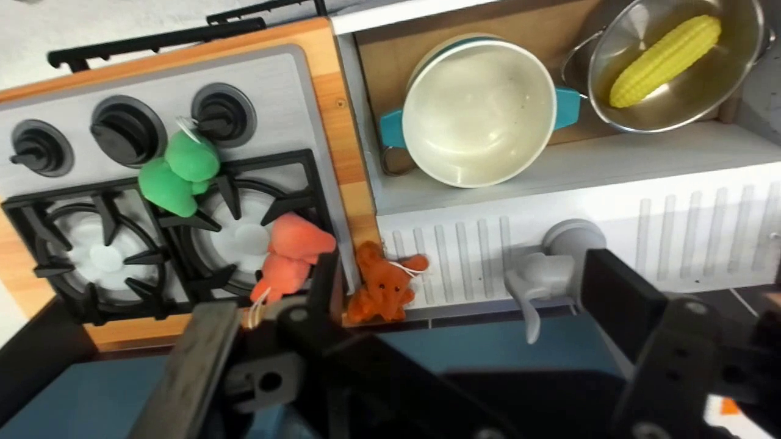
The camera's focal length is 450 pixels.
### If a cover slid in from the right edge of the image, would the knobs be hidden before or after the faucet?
After.

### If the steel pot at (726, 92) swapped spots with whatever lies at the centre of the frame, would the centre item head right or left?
Right.

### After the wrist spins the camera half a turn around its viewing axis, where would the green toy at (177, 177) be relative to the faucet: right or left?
Right.

